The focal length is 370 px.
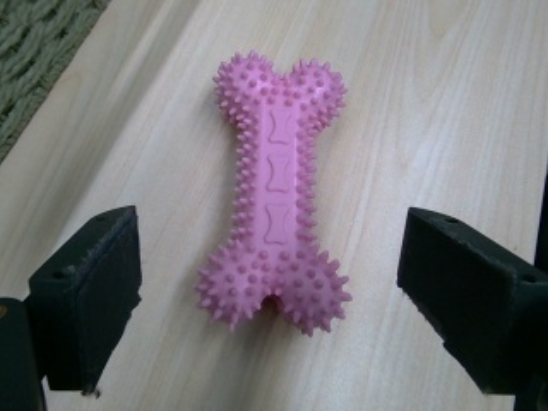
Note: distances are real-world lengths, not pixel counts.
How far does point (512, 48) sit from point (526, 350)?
0.205 metres

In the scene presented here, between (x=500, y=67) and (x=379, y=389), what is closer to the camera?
(x=379, y=389)

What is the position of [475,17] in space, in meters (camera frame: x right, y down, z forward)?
(0.114, -0.107, 0.222)

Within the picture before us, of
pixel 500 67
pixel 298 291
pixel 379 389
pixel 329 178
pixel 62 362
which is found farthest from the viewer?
pixel 500 67

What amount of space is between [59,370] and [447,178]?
181mm

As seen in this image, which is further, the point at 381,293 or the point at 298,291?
the point at 381,293

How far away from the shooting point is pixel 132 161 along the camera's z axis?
0.168 meters

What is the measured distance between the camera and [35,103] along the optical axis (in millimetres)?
163

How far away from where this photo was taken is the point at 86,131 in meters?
0.169

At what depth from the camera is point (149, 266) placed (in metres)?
0.157

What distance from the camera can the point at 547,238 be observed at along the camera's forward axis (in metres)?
0.264

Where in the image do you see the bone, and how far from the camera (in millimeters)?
(274, 194), 145 millimeters

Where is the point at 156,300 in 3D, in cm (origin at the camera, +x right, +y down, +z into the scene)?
(-5.0, 4.0, 15.3)

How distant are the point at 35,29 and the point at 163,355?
0.147 meters

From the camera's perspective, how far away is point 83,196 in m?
0.161

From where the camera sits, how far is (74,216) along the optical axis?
0.157 meters

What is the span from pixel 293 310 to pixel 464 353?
0.211ft

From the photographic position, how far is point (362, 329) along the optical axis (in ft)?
0.534
